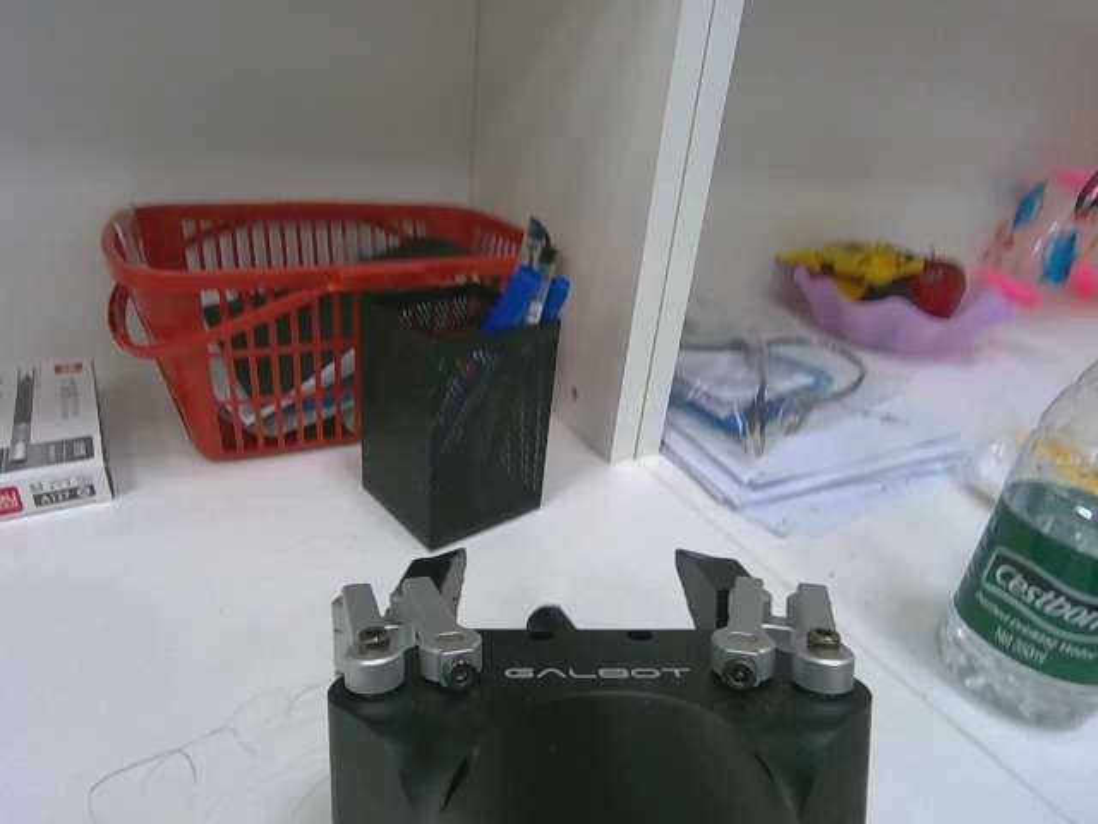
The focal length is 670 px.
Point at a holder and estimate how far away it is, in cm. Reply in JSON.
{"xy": [458, 411], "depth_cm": 30.4}
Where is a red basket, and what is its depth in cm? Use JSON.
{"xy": [277, 316], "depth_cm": 33.1}
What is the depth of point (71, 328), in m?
0.451
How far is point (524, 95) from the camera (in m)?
0.451
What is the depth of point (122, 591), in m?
0.286
